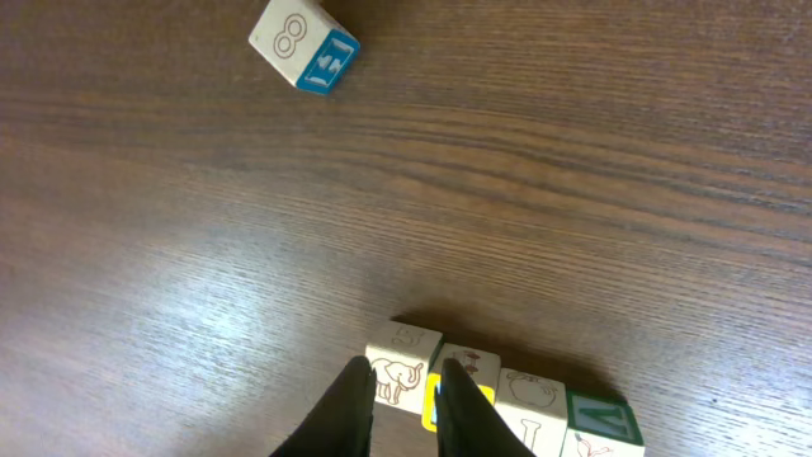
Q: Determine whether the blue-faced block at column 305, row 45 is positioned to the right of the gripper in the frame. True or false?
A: false
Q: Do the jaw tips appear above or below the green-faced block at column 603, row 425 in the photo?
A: In the photo, the jaw tips are above the green-faced block at column 603, row 425.
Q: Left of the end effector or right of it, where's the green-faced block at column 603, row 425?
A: It's right for the green-faced block at column 603, row 425.
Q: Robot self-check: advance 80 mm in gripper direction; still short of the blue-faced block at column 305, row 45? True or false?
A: true
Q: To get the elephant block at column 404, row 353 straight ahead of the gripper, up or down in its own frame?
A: In the end effector's frame, pointing straight at the elephant block at column 404, row 353 requires the gripper to move down.
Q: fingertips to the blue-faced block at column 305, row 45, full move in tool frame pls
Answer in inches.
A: The hand-frame displacement from the fingertips to the blue-faced block at column 305, row 45 is 1.6 in left, 2.7 in up and 4.6 in forward.
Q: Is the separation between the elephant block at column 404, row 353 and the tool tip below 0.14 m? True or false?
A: true
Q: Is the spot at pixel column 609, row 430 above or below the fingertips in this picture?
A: In the picture, the spot at pixel column 609, row 430 is below the fingertips.
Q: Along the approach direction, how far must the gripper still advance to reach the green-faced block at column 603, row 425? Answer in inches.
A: Something like 1.9 in.
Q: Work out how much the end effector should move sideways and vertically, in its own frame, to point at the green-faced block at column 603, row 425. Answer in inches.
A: It's 3.3 in right and 2.9 in down in the gripper's frame.
